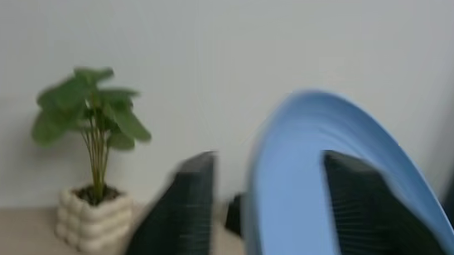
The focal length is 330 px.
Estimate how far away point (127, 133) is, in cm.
47.0
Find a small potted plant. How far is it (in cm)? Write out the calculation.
Location: (94, 213)
Endpoints: (74, 69), (117, 239)
Span in the image = √((117 - 74)² + (239 - 69)²) = 175 px
True span ≈ 27.8 cm
Distance from the camera = focal length × true span / span in the image = 330 × 27.8 / 175 = 52.4 cm
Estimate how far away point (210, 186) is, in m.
0.089
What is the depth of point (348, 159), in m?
0.094
